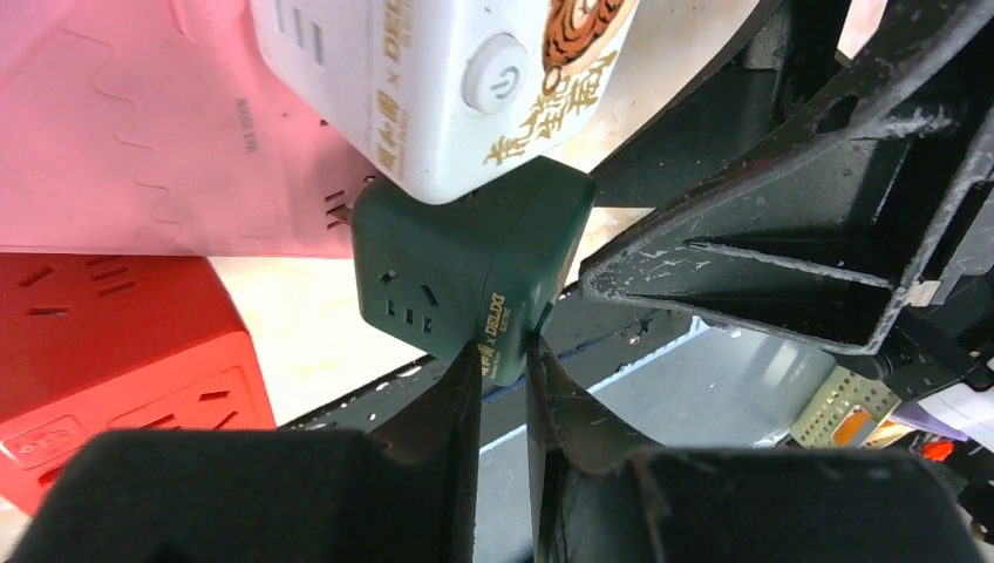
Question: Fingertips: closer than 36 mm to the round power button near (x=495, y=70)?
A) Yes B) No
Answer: B

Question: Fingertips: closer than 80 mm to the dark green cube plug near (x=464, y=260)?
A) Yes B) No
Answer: A

